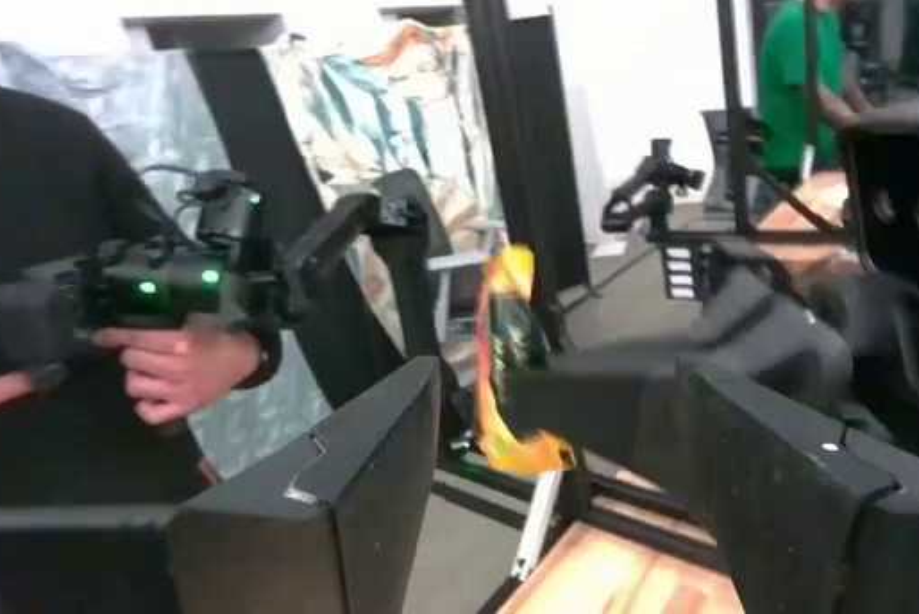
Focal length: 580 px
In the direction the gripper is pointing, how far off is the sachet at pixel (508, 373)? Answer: 39 millimetres
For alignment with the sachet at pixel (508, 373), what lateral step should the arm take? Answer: left by 12 millimetres
